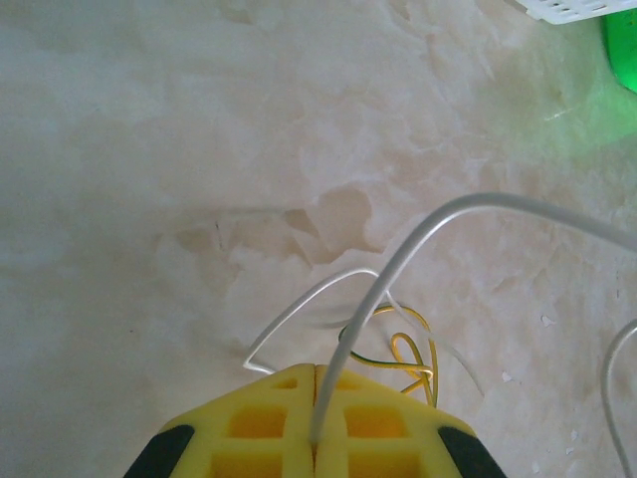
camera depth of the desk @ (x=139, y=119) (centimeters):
11
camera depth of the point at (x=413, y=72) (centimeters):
18
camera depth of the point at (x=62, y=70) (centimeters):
10
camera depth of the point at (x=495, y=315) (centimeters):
20
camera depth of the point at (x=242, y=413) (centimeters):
7
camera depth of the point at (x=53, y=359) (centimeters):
9
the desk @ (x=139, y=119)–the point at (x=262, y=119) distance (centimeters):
4
